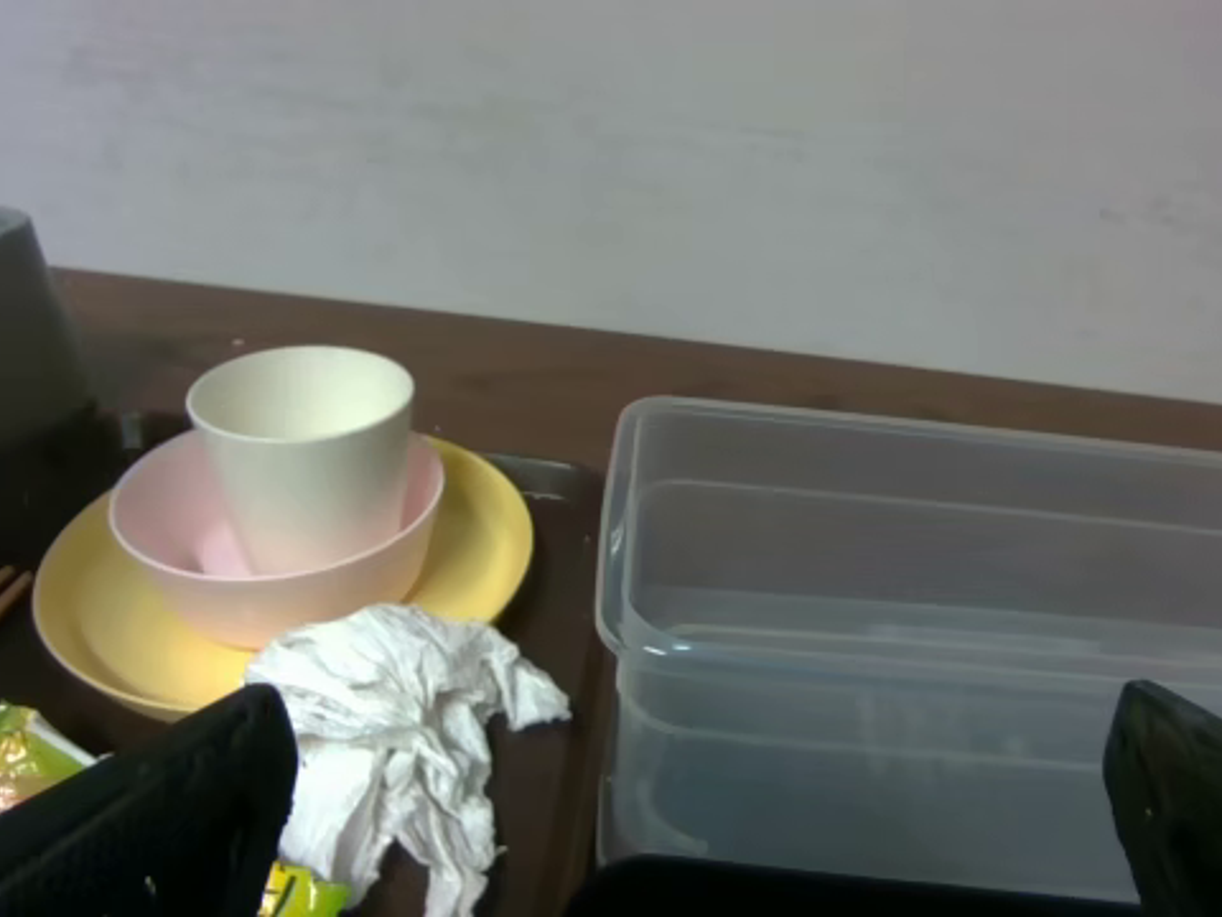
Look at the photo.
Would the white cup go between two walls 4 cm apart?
no

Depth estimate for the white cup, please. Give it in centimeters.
31.6

